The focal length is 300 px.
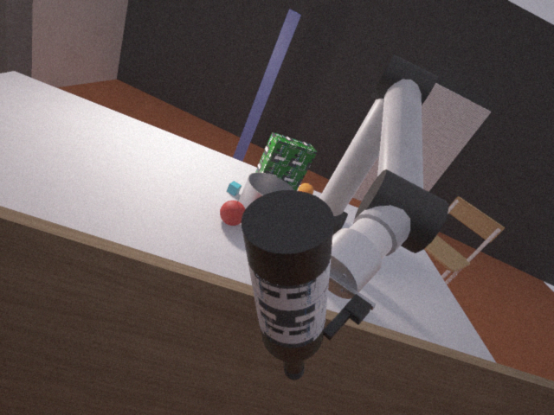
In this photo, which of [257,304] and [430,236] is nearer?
[257,304]

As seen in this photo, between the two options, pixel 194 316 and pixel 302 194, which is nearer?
pixel 302 194

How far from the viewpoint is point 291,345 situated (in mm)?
315

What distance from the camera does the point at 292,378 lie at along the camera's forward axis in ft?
1.42

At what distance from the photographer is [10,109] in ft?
2.92

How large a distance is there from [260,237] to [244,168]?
1005mm

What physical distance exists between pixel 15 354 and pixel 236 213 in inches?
20.37

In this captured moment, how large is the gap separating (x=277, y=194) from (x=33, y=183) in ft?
2.29

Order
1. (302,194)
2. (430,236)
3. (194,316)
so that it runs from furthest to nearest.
(194,316) → (430,236) → (302,194)

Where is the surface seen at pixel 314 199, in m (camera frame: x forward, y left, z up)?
(0.266, -0.033, 0.007)

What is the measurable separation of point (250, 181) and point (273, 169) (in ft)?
0.30

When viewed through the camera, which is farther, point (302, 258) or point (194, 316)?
point (194, 316)

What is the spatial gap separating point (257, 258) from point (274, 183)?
2.680 feet

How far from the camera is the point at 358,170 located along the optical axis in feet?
2.33

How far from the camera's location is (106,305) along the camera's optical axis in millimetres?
464

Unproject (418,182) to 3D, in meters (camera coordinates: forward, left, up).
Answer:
(0.463, -0.215, 0.037)

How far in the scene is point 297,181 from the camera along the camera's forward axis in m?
1.09

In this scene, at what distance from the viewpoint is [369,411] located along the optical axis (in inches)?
24.24

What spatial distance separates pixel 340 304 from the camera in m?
0.79

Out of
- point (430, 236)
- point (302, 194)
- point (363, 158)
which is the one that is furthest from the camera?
point (363, 158)

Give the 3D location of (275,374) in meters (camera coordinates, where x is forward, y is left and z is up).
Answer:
(0.553, 0.002, -0.304)

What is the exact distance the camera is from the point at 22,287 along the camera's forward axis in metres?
0.45

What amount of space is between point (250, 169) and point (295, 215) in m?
1.00
